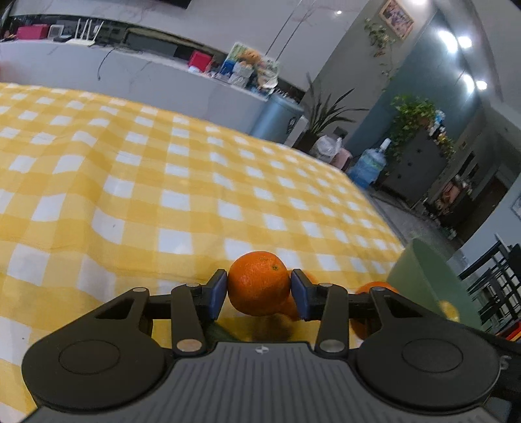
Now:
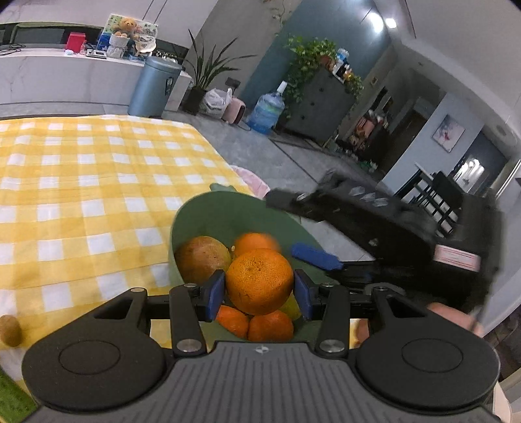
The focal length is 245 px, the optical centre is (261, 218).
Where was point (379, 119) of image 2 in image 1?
[465, 185]
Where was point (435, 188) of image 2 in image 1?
[509, 261]
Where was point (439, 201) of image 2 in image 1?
[510, 274]
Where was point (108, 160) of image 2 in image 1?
[304, 189]
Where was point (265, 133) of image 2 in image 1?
[365, 188]
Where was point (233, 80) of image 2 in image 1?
[342, 130]
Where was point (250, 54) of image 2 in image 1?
[359, 107]
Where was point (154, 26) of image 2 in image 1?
[276, 64]
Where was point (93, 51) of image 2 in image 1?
[217, 75]
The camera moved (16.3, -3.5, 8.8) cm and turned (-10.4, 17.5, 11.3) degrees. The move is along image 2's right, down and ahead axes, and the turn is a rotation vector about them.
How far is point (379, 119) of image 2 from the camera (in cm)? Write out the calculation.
Same point in image 1: (465, 185)
Lens distortion: too large to triangulate
Depth by eye ~ 418.4 cm
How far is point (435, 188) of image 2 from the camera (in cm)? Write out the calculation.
Same point in image 1: (509, 261)
Lens distortion: too large to triangulate
Depth by eye ~ 201.8 cm
